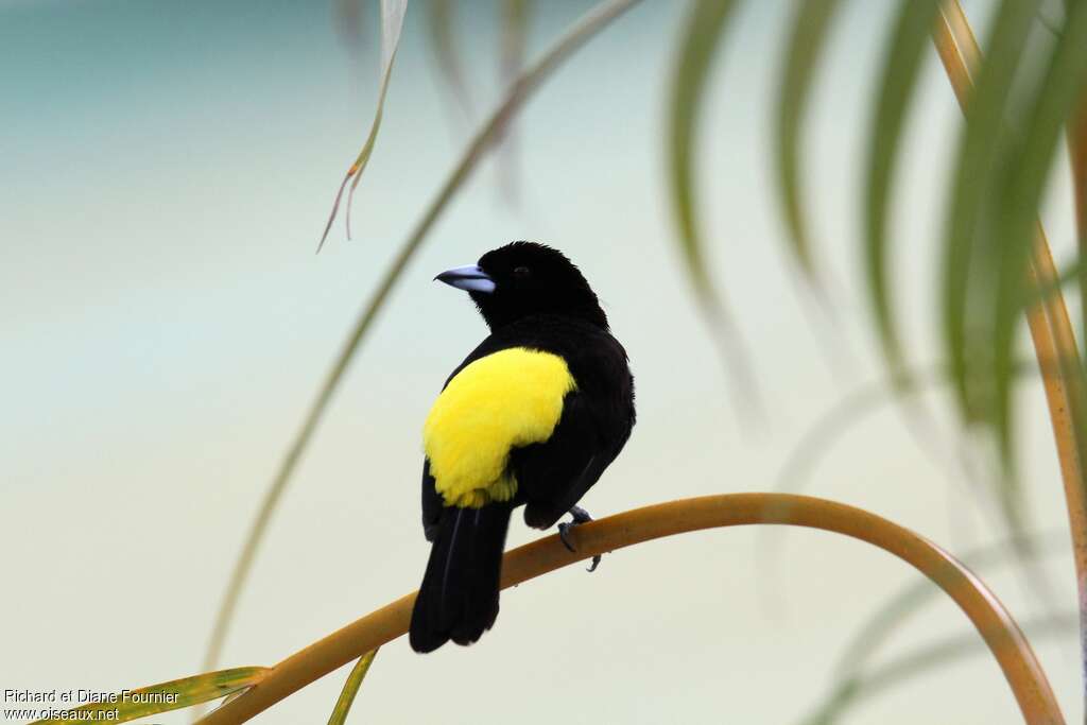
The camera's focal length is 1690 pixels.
The spot at pixel (609, 424) and the spot at pixel (1042, 107): which is further from the camera? Return JSON. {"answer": "spot at pixel (609, 424)"}
From this vantage point, how far off is the black bird at (514, 431) (m)? Return JSON. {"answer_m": 0.634}
What's the z-distance of the spot at pixel (996, 432) from the camera (m)? Return JSON. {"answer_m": 0.323}
I need to know if the spot at pixel (695, 45) is closer than 0.5 m to the camera. Return JSON. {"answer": true}
